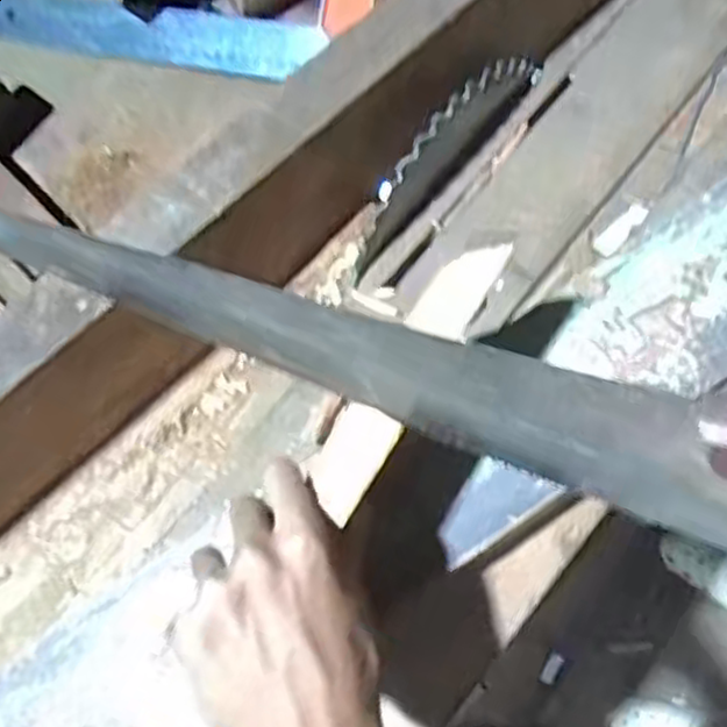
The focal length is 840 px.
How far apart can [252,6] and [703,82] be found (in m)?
0.342

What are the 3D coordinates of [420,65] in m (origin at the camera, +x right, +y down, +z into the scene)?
(0.039, -0.184, 0.544)

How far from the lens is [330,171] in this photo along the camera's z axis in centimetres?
54.6

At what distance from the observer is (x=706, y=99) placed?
626mm

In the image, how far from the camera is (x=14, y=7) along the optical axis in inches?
28.17

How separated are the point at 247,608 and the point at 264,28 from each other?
47.5 cm

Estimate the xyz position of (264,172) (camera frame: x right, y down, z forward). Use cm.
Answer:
(-5.5, -11.0, 51.8)

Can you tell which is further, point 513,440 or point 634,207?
point 634,207

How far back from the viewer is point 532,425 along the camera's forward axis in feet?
1.127

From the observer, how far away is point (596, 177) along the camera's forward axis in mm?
635

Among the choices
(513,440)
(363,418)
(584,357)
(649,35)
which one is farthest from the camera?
(649,35)

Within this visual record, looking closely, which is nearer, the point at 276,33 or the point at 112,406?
the point at 112,406

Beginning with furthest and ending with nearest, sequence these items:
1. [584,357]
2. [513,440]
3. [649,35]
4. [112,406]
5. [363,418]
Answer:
[649,35]
[112,406]
[584,357]
[363,418]
[513,440]

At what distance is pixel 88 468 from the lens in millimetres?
585

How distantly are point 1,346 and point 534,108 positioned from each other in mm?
398

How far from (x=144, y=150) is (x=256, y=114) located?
159 mm

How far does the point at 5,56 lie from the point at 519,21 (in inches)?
15.78

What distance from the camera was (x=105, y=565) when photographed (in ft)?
1.825

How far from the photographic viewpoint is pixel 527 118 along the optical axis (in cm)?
63.2

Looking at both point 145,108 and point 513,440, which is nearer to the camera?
point 513,440

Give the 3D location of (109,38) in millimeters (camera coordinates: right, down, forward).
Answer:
(-191, -247, 706)

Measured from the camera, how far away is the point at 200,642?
1.161 ft

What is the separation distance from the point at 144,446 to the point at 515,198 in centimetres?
31.2
